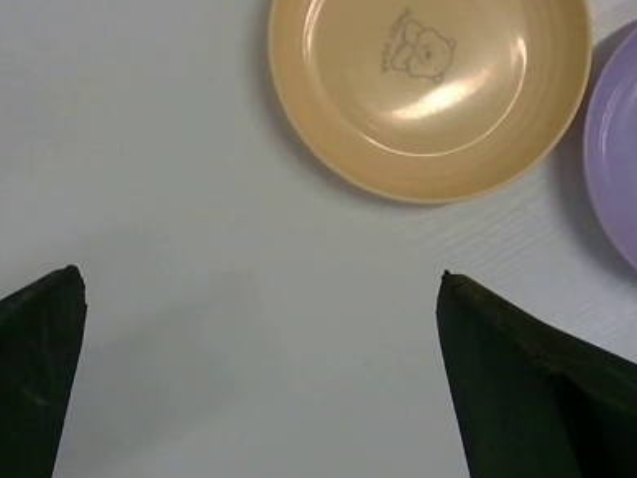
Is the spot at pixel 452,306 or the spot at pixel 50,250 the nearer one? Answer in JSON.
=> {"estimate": "spot at pixel 452,306"}
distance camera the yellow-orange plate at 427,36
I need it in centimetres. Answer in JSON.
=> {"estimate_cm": 40.7}
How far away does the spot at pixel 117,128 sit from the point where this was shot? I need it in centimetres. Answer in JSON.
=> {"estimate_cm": 39.9}
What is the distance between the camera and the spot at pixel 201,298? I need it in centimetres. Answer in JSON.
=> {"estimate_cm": 41.1}
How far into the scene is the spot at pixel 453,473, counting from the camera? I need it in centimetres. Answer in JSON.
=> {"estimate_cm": 43.3}
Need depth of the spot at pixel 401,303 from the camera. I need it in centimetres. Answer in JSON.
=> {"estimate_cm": 42.1}
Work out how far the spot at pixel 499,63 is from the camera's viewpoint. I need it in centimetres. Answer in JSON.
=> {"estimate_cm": 41.1}
